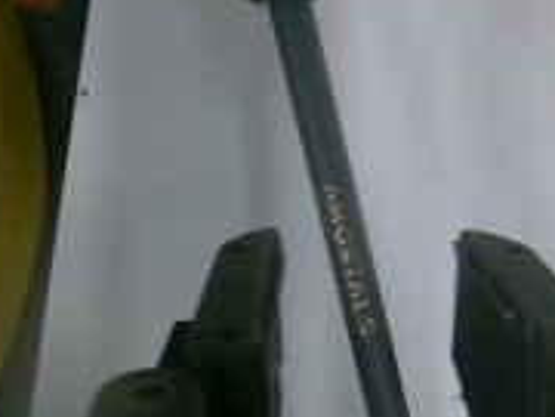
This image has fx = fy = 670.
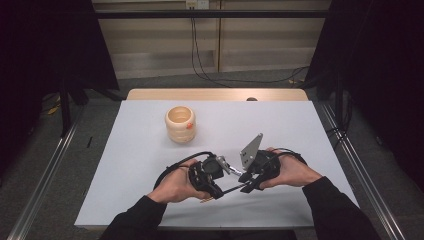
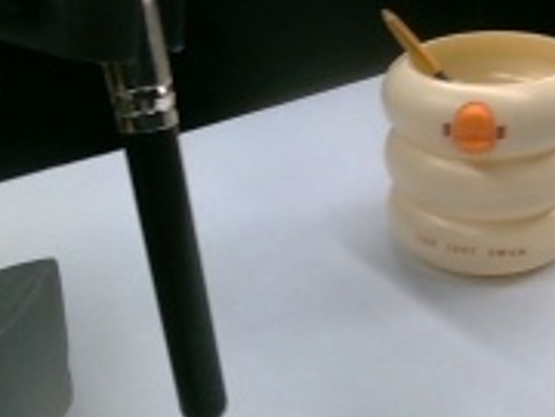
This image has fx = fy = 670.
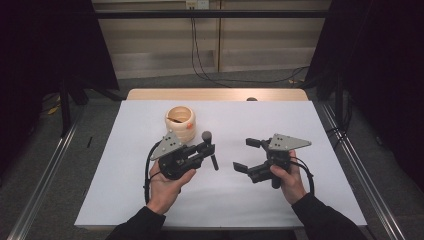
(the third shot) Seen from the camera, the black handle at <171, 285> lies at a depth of 152mm.
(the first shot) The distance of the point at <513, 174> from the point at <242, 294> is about 110mm.
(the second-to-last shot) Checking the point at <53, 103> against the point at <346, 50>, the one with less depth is the point at <53, 103>.
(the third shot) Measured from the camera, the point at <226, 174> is 472mm away.
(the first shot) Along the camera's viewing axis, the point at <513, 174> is 173mm out.
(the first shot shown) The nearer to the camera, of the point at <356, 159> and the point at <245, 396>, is the point at <245, 396>.
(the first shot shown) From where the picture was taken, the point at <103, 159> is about 190mm away.
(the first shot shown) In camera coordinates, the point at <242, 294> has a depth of 87mm.
